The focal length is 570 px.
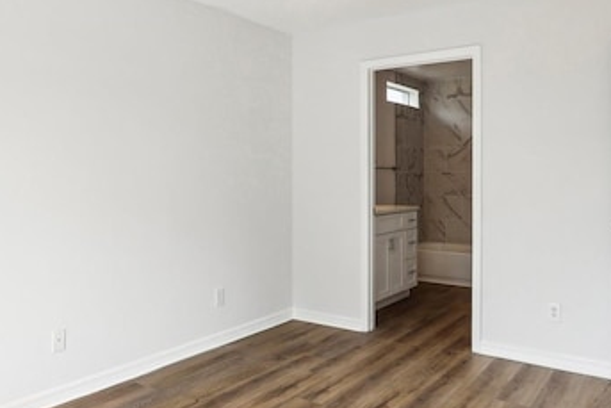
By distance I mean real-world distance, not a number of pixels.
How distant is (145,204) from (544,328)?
2.72 m

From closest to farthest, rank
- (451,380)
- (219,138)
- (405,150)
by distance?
(451,380) → (219,138) → (405,150)

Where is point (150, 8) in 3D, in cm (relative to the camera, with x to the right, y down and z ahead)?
(-100, -127, 361)

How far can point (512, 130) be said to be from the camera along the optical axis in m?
3.82

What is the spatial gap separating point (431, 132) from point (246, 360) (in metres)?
4.47

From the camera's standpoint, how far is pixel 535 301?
3.80m

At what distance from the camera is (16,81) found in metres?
2.94

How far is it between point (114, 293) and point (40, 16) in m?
1.64

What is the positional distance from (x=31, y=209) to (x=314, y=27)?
268 centimetres

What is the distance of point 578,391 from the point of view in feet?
11.0

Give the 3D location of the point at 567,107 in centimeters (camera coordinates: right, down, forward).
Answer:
(168, -62, 361)

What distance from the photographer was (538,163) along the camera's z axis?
12.2ft

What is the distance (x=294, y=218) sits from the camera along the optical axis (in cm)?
494

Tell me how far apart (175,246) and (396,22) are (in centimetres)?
234

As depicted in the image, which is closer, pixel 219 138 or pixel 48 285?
pixel 48 285

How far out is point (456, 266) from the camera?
6.40 meters

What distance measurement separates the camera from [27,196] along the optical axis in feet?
9.89

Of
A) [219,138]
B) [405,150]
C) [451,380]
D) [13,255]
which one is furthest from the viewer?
[405,150]

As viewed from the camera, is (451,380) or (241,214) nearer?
(451,380)

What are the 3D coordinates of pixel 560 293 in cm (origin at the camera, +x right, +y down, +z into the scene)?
(164, 57, 370)

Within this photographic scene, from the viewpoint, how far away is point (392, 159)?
6.60 metres

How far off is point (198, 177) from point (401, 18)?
76.5 inches

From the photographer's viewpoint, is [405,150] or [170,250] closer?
[170,250]
